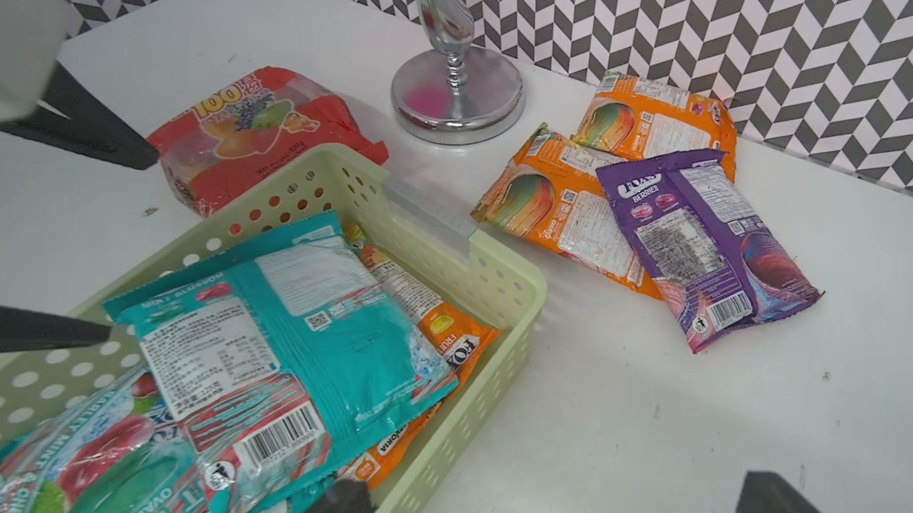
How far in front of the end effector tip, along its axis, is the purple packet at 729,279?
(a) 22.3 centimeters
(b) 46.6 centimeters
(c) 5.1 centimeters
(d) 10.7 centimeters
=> (a)
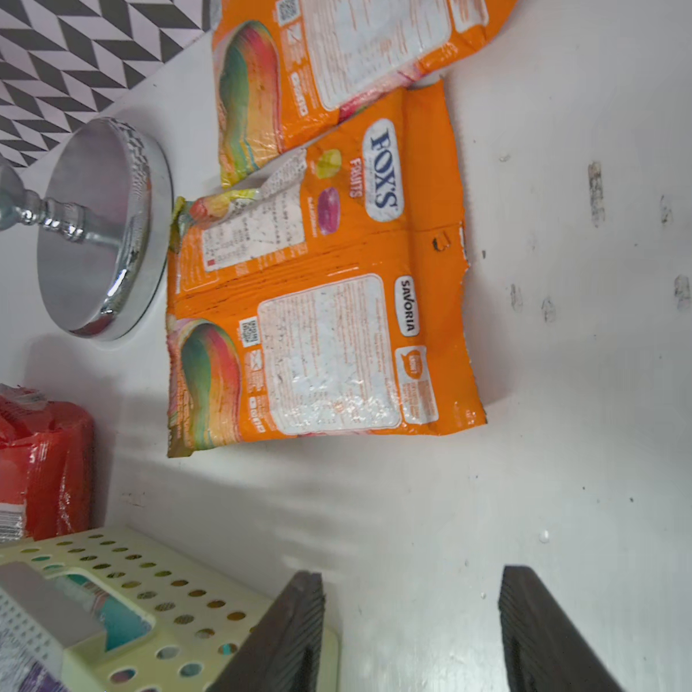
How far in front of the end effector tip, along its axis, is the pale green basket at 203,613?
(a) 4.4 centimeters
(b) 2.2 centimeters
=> (a)
